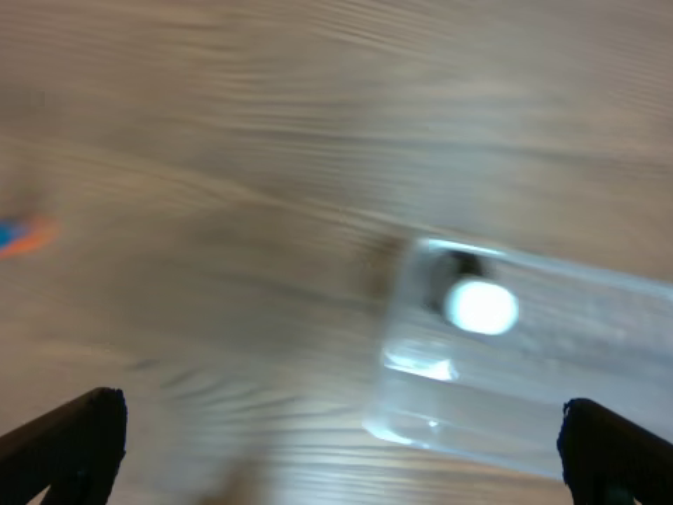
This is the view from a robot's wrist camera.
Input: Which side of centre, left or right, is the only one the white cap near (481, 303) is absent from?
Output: left
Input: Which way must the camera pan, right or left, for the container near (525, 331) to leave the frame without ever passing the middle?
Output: left
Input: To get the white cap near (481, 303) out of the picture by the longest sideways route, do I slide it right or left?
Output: left
